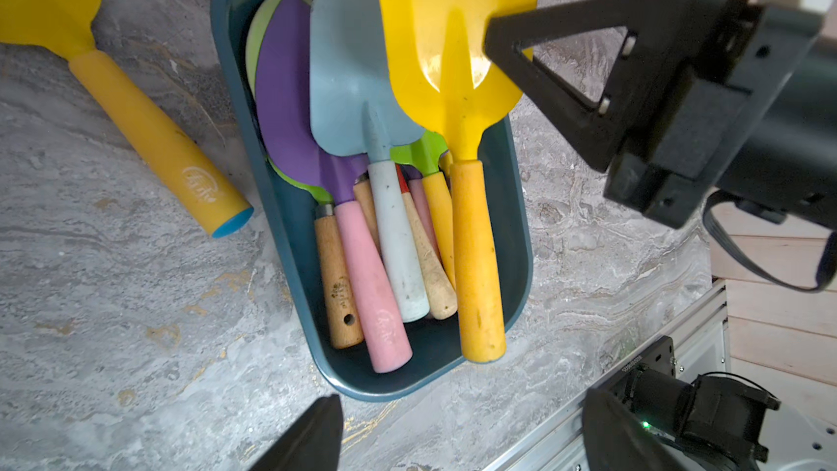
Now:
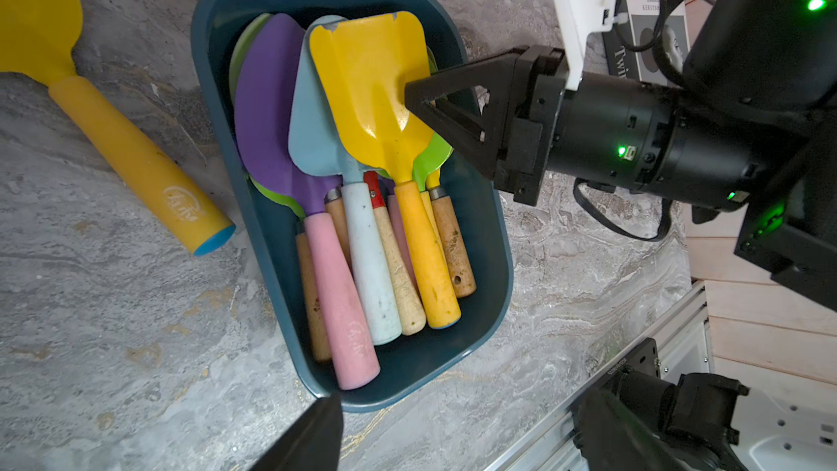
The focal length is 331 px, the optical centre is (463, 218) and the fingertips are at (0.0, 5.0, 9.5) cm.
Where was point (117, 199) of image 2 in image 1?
[137, 177]
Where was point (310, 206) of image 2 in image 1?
[337, 186]
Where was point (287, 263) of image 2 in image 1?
[305, 248]
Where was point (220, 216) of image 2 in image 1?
[238, 198]
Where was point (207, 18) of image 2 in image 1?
out of view
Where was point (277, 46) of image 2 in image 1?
[291, 27]
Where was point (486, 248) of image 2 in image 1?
[508, 237]
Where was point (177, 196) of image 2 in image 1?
[196, 176]
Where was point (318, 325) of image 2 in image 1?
[336, 312]
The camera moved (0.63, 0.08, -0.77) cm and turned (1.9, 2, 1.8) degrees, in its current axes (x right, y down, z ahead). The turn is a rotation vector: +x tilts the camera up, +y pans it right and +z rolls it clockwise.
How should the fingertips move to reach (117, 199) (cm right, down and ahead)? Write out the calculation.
Match in image 1: (137, 177)
Lens distortion: small
Corrected for the turn = (137, 177) rotated by (-1.9, -2, -1.8) degrees = (113, 198)
Parallax in x = 113 - 117 = -4 px, too small to triangulate
Depth by eye ≈ 18.5 cm
Right of the camera = (x - centre x) * depth / focal length = (117 - 463) * 18.5 / 331 = -19.3 cm
Down from the camera = (y - centre y) * depth / focal length = (199 - 218) * 18.5 / 331 = -1.1 cm
From the fingertips = (right, down, depth) - fingertips = (-19.3, -1.1, 18.5) - (0.0, 5.0, 9.5) = (-19.3, -6.1, 9.0) cm
If I closed now, would that point be between the fingertips? no
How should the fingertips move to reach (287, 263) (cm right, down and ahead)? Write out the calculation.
Match in image 1: (305, 248)
Lens distortion: small
Corrected for the turn = (305, 248) rotated by (-1.9, -2, -1.8) degrees = (291, 265)
Parallax in x = 291 - 287 = 4 px, too small to triangulate
Depth by eye ≈ 22.5 cm
Right of the camera ≈ -11.9 cm
Down from the camera ≈ 2.9 cm
From the fingertips = (right, down, depth) - fingertips = (-11.9, 2.9, 22.5) - (0.0, 5.0, 9.5) = (-11.9, -2.1, 13.0) cm
If I closed now, would that point be between the fingertips? no
